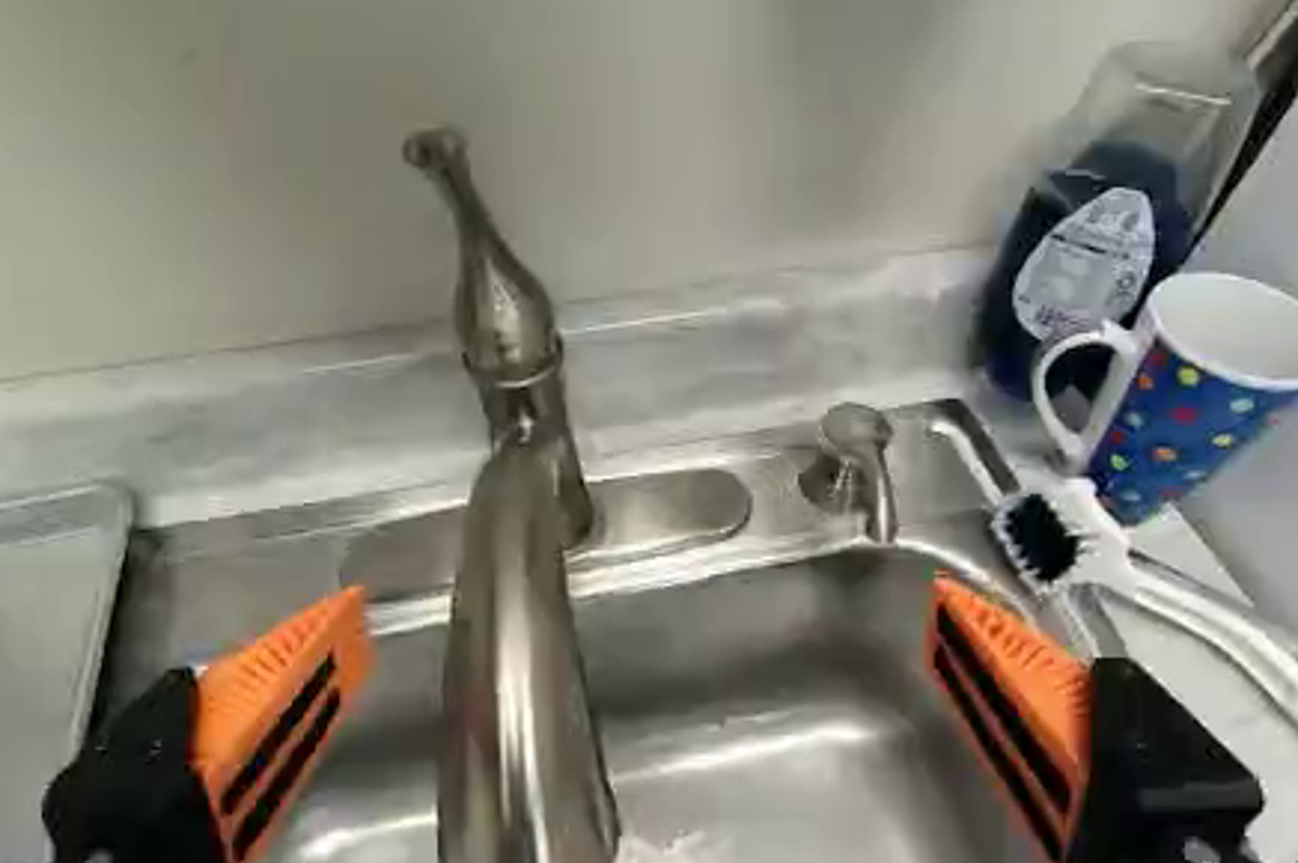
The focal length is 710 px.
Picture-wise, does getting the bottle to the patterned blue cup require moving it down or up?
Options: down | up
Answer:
down
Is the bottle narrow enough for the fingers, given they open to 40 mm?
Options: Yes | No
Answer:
No
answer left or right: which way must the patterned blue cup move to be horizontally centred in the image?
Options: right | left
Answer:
left
